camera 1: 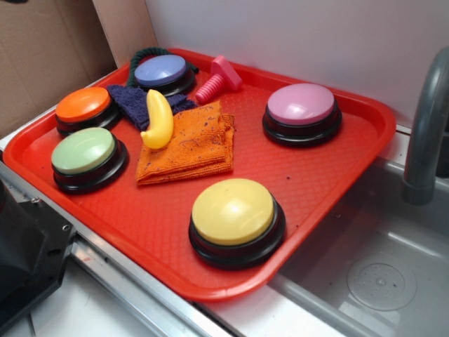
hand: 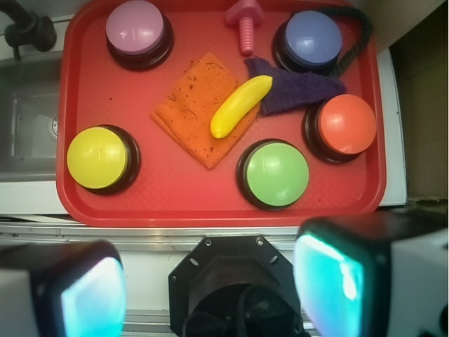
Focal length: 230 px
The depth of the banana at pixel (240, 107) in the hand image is 0.254 m.
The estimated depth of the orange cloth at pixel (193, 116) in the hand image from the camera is 0.270 m.
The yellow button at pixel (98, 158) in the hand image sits 0.250 m from the camera.
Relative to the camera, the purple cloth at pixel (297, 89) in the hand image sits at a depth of 0.272 m.
